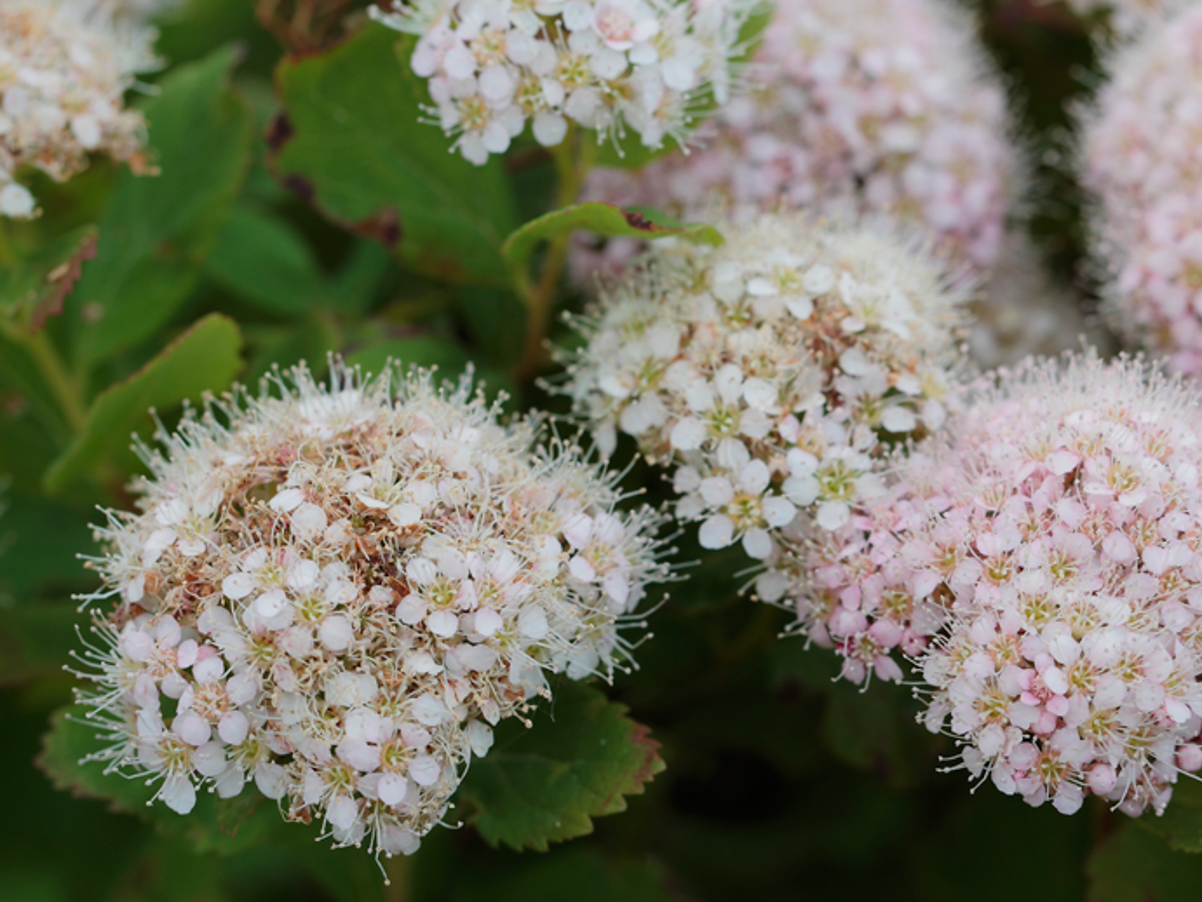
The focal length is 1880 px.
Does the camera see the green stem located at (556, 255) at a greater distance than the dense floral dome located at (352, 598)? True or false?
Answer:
true
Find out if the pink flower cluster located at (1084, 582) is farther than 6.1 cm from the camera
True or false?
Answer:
true
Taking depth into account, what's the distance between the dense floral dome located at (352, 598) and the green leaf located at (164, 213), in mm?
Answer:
That's roughly 63 mm.
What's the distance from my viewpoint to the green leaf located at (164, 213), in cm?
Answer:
That's 18.0 cm.
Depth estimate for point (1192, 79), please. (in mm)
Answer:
Its depth is about 181 mm.
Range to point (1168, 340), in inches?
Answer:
Approximately 6.9 in.
